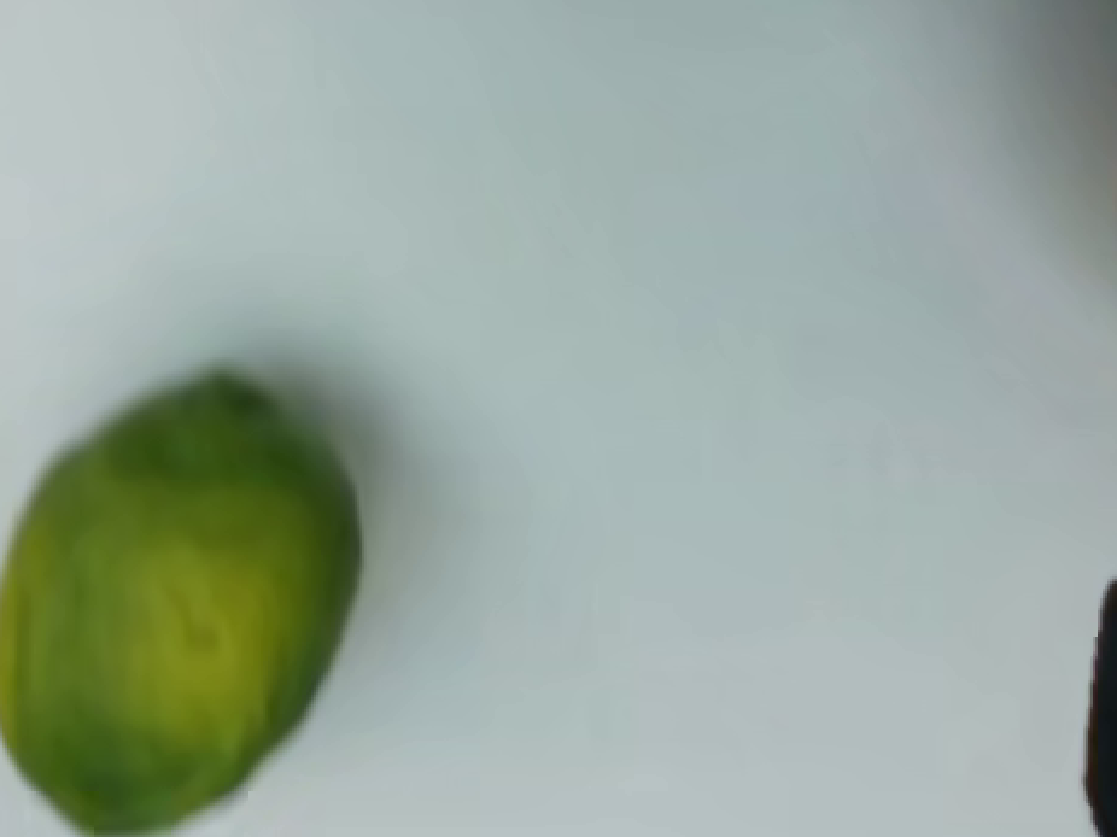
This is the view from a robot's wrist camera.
Edge to edge, the green oval fruit spans 7.3 centimetres.
The green oval fruit lies at roughly 23.0 centimetres from the camera.
